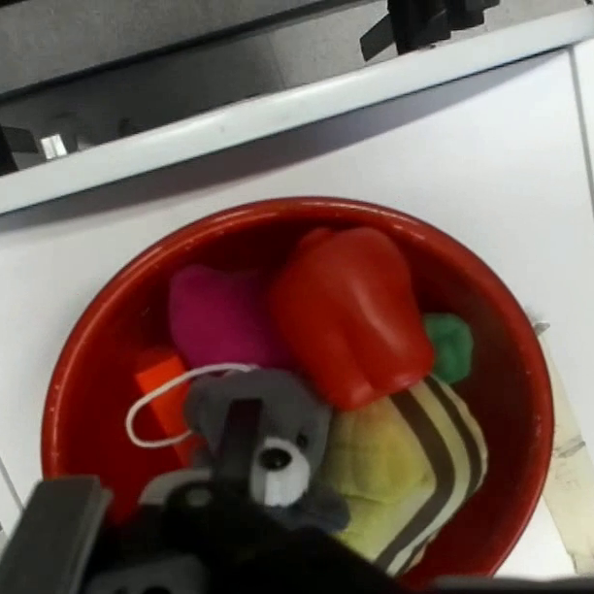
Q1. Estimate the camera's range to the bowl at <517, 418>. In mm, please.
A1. ~235mm

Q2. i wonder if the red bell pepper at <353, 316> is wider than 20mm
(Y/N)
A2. Y

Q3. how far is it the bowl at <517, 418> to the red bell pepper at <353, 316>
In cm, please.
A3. ~7.8cm

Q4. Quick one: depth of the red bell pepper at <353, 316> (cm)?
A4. ~19.0cm

